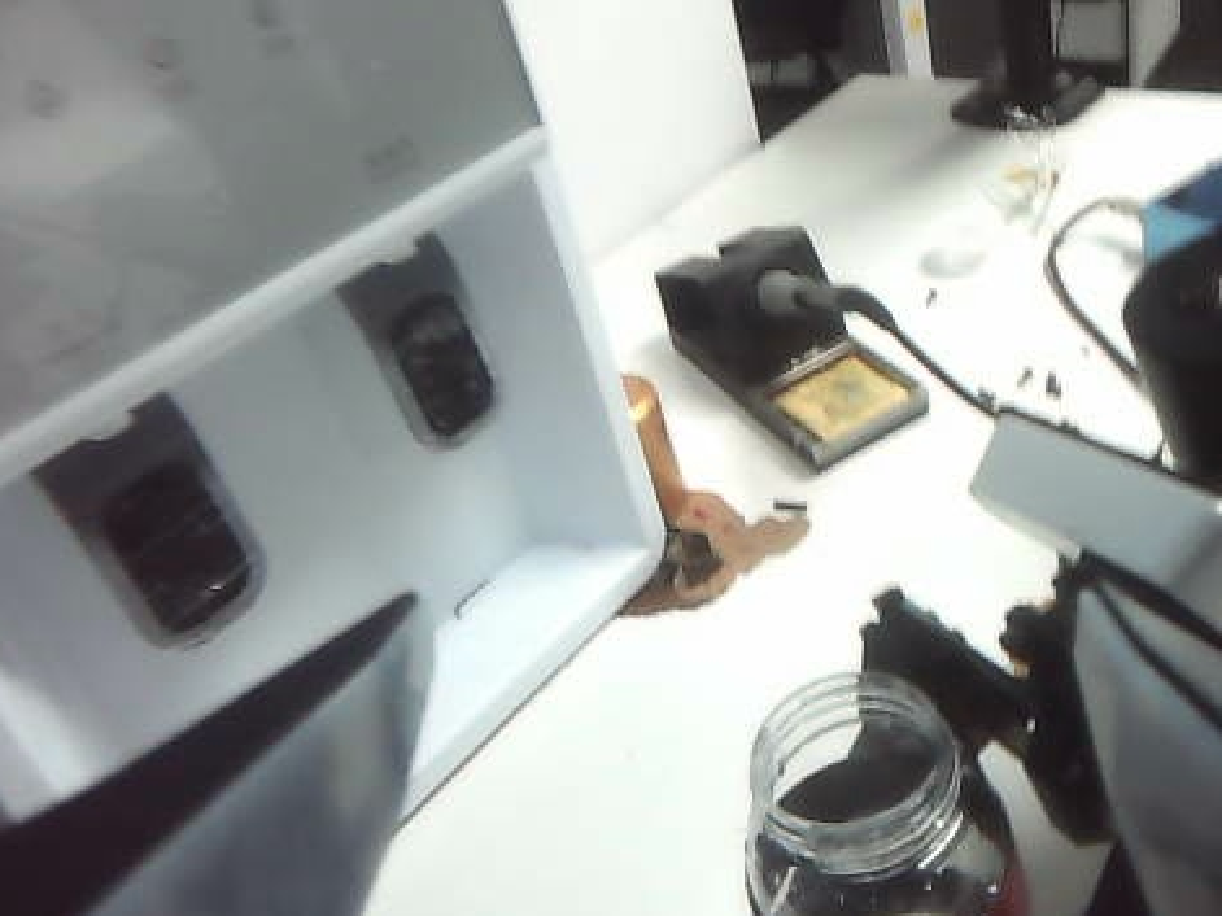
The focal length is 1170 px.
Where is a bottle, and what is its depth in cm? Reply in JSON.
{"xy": [875, 834], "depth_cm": 27.4}
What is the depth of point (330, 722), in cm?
8.8
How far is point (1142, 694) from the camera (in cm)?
9.5
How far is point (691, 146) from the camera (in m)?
0.837
